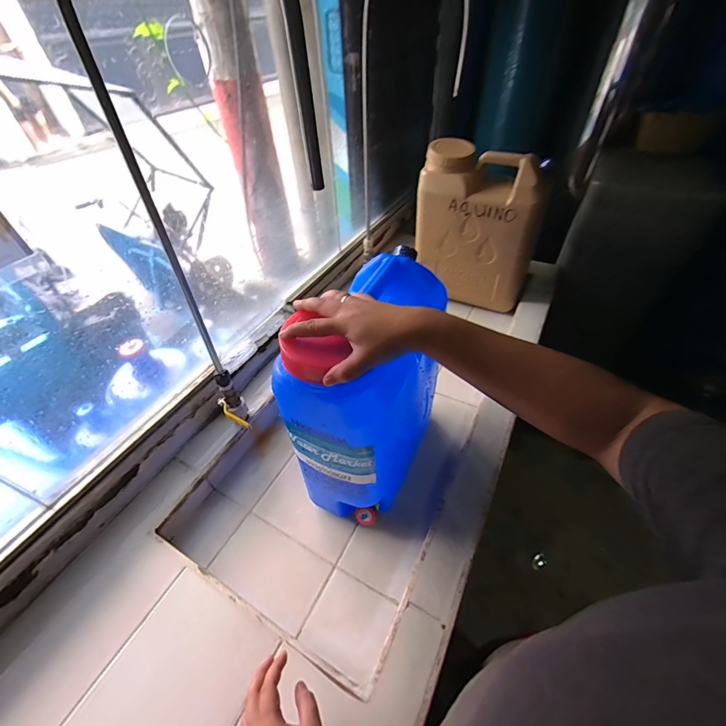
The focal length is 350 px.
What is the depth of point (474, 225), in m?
0.909
